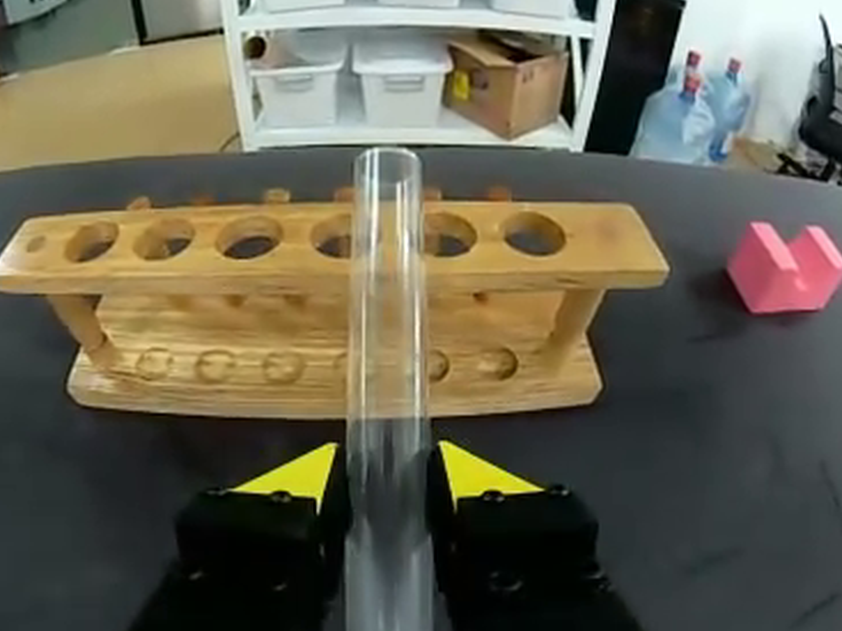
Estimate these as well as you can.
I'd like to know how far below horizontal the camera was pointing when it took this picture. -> 50 deg
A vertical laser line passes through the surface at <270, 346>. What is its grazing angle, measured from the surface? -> 88 deg
